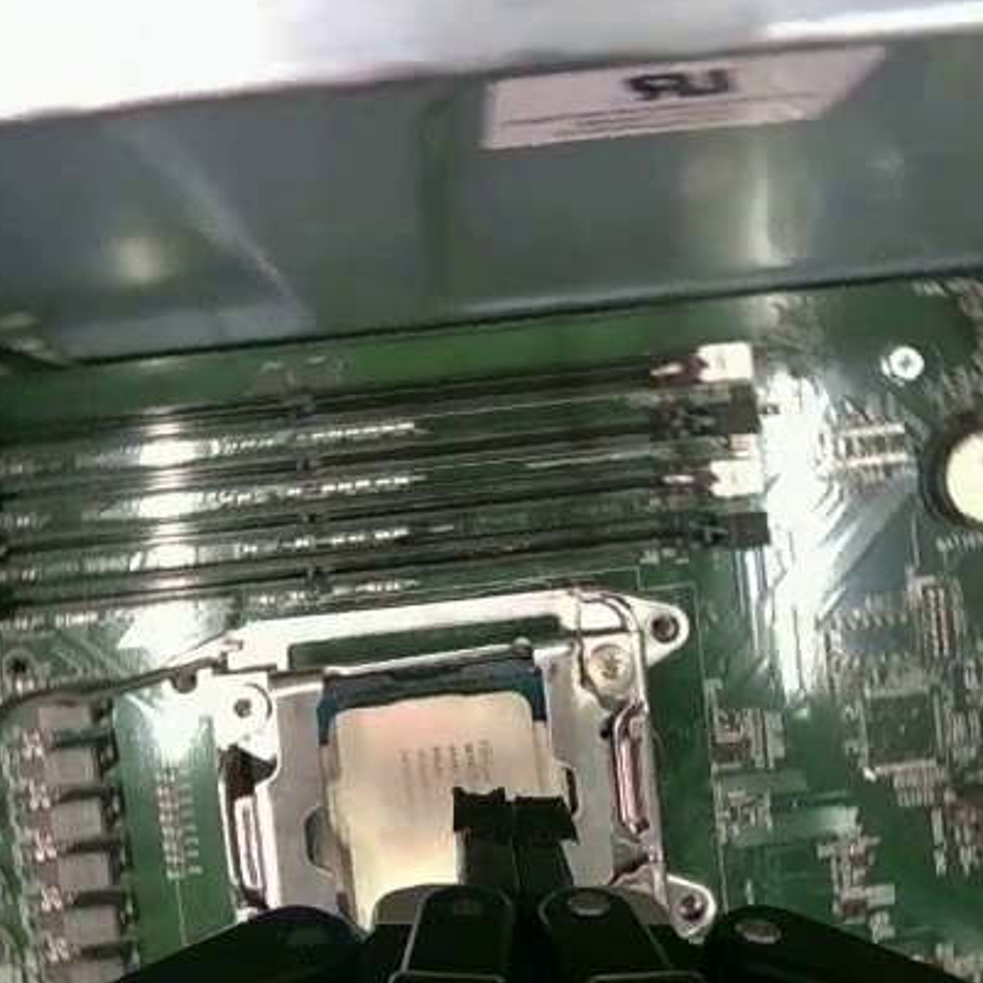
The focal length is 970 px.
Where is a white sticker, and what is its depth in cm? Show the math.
Position in the image: (766, 87)
Edges: (486, 115), (862, 79)
Apparent size = √((862 − 486)² + (115 − 79)²) = 378 px
Real size ≈ 3.2 cm
Distance = focal length × real size ÷ apparent size = 970 × 3.2 ÷ 378 = 8.2 cm
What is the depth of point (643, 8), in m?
0.066
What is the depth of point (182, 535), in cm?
18.9
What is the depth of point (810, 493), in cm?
19.3
